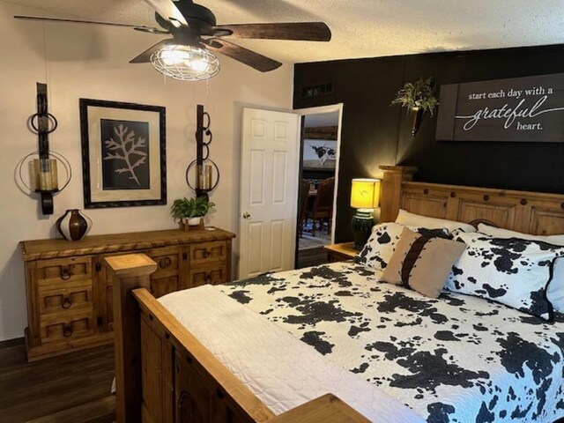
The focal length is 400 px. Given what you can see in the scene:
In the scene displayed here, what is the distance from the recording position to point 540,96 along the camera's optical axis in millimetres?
2662

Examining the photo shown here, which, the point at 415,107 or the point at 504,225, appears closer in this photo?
the point at 504,225

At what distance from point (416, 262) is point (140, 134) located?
2.61 metres

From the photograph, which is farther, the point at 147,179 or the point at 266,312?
the point at 147,179

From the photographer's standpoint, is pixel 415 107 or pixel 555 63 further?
pixel 415 107

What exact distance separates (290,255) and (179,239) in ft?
5.48

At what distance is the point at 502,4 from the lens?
218 cm

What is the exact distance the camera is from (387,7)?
7.95ft

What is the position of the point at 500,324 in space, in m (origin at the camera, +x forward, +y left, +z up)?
(2.00, -1.10, -0.57)

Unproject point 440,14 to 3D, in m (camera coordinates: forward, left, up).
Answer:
(2.42, -0.97, 1.21)

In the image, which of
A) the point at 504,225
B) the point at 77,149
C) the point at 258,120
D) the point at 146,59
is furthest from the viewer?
the point at 258,120

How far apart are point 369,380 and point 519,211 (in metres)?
1.93

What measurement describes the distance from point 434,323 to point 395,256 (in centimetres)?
70

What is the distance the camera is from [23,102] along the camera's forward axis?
3041 mm

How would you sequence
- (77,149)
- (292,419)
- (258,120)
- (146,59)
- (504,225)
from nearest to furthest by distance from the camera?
(292,419)
(146,59)
(504,225)
(77,149)
(258,120)

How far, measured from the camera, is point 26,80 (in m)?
3.04

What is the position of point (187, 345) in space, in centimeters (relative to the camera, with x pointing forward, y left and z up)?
(148, 35, -50)

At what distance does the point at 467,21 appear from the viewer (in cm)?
248

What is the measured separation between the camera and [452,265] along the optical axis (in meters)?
2.44

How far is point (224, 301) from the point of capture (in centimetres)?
210

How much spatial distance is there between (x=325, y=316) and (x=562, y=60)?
7.54 ft

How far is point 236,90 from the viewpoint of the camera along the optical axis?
4.14m

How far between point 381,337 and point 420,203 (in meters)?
1.81
